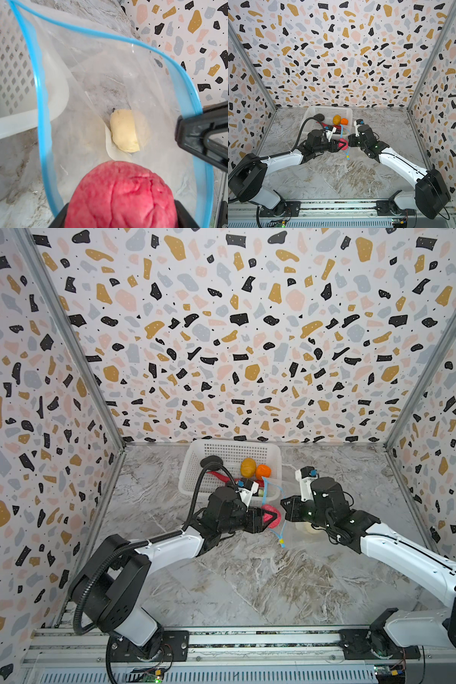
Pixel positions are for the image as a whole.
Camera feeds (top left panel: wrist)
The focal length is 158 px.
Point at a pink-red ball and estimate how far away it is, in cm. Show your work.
Pixel: (122, 198)
Edges: (68, 208), (175, 208)
Size in the image = 175 − 68 = 107 px
Real size ≈ 4.9 cm
Distance from the camera = focal length × real size ÷ size in the image = 158 × 4.9 ÷ 107 = 7.2 cm
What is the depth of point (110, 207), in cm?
6.7
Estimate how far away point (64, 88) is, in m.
0.15
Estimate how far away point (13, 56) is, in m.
0.18
